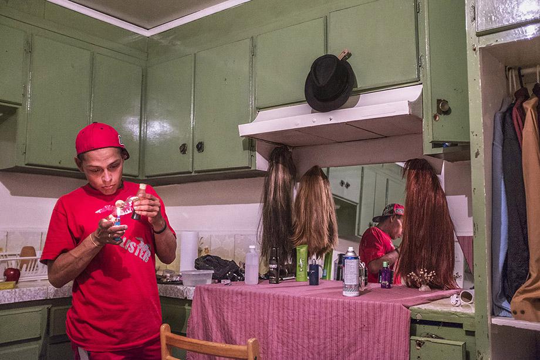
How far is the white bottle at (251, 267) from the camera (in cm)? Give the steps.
Opposite edges: (252, 245), (251, 285)
Physical size ≈ 23.1 cm
Size in the image = √((252 - 251)² + (285 - 245)²) = 40 px
Focal length ≈ 490 px
Distance from the camera = focal length × physical size / size in the image = 490 × 23.1 / 40 = 283.0 cm
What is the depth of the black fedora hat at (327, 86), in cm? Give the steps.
Opposite edges: (329, 54), (329, 111)
Physical size ≈ 31.0 cm
Size in the image = 111 - 54 = 57 px
Distance from the camera = focal length × physical size / size in the image = 490 × 31.0 / 57 = 266.5 cm
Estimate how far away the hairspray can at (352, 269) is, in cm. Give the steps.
Opposite edges: (351, 246), (351, 297)
Physical size ≈ 24.0 cm
Size in the image = 297 - 246 = 51 px
Distance from the camera = focal length × physical size / size in the image = 490 × 24.0 / 51 = 230.6 cm
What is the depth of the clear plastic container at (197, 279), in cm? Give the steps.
Opposite edges: (181, 278), (212, 278)
Physical size ≈ 18.5 cm
Size in the image = 212 - 181 = 31 px
Distance from the camera = focal length × physical size / size in the image = 490 × 18.5 / 31 = 292.4 cm
